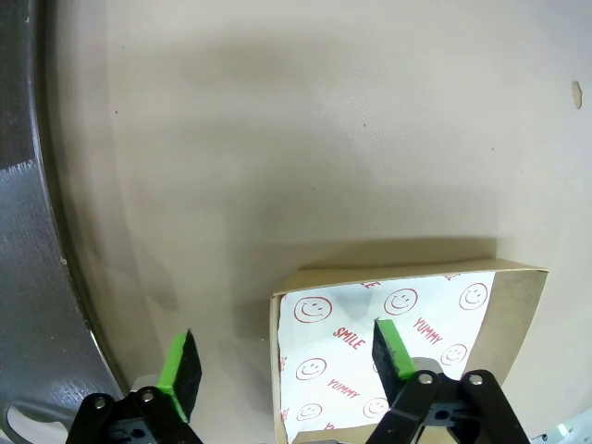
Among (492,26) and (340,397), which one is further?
(340,397)

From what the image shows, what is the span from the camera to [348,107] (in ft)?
0.434

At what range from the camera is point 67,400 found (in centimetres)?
19.1

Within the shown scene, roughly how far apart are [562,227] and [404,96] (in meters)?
0.138

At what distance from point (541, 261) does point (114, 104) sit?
0.821 ft

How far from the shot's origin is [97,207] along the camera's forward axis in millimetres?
141

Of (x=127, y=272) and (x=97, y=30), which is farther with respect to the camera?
(x=127, y=272)

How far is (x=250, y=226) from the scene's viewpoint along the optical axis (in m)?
0.149

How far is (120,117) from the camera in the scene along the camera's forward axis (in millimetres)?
127

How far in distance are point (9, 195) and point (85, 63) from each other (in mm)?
78

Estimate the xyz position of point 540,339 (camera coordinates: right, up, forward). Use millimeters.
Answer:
(192, -85, 197)

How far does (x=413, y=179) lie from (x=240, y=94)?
0.278 ft

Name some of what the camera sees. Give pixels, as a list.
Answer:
- empty paper-lined cardboard box (408, 341)

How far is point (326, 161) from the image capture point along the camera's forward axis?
140mm

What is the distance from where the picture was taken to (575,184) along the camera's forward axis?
15.1cm

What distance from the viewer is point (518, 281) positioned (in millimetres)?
148

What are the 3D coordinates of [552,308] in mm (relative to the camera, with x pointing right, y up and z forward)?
(191, -58, 186)

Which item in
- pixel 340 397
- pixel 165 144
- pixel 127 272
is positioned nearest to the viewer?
pixel 165 144
